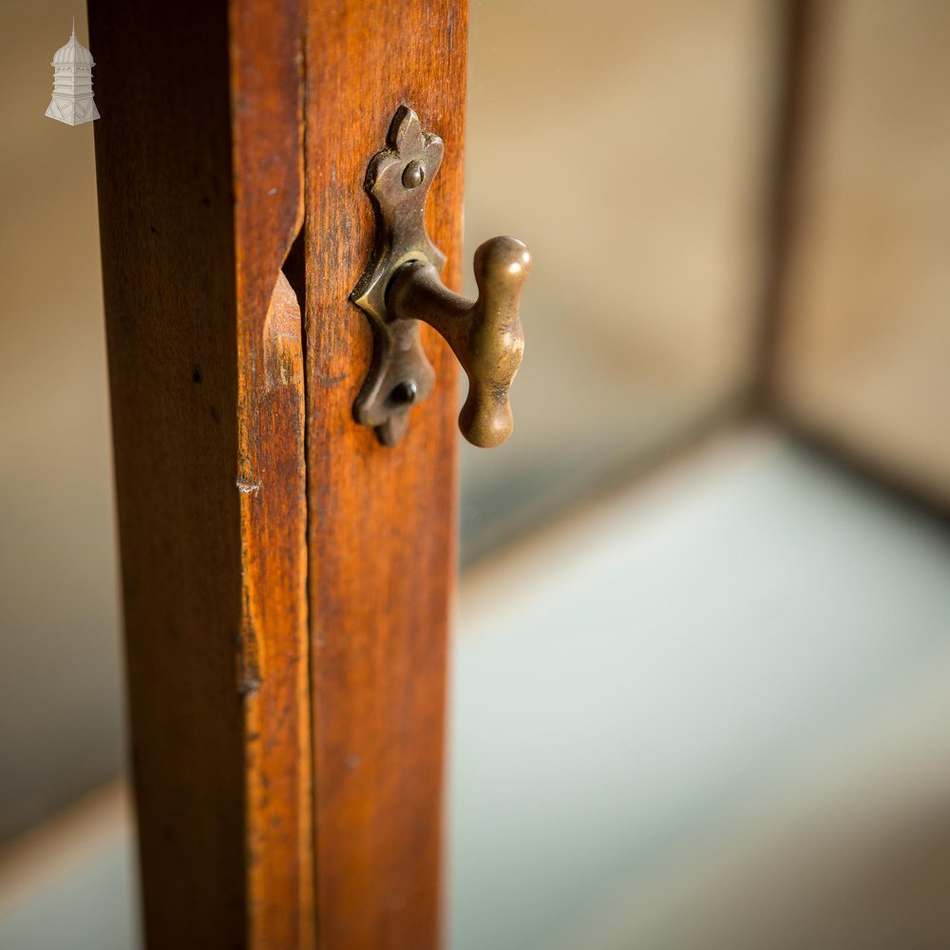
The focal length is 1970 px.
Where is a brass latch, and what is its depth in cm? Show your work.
Position in the image: (430, 302)
Edges: (399, 108), (470, 442)
Apparent size = √((470 − 399)² + (442 − 108)²) = 341 px
True size ≈ 5.5 cm
Distance from the camera = focal length × true size ÷ apparent size = 1970 × 5.5 ÷ 341 = 31.8 cm
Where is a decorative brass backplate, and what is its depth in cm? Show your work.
Position in the image: (389, 254)
Edges: (387, 445), (407, 108)
Apparent size = √((407 − 387)² + (445 − 108)²) = 338 px
True size ≈ 5.4 cm
Distance from the camera = focal length × true size ÷ apparent size = 1970 × 5.4 ÷ 338 = 31.5 cm
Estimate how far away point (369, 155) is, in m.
0.306
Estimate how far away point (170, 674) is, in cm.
36.8
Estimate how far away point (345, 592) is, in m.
0.353
